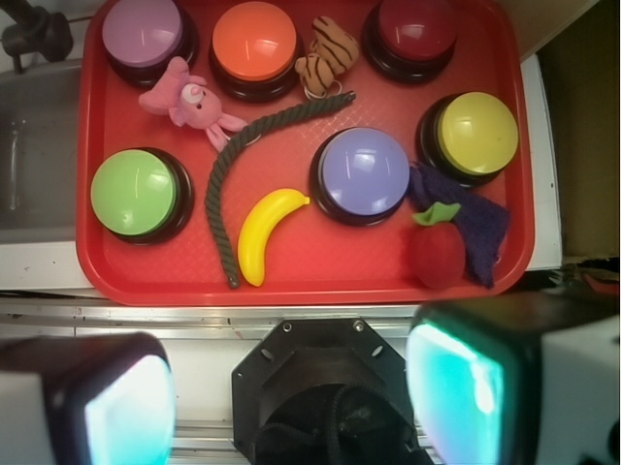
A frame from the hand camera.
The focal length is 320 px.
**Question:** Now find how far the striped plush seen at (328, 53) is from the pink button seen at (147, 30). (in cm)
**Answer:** 15.6 cm

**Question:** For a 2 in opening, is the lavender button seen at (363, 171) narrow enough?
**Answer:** No.

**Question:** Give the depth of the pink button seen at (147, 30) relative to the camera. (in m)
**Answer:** Maybe 0.259 m.

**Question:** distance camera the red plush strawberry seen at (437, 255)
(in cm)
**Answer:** Approximately 25.5 cm.

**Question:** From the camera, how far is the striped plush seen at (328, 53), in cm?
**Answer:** Roughly 26.4 cm.

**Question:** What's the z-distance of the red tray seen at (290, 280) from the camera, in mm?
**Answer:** About 289 mm.

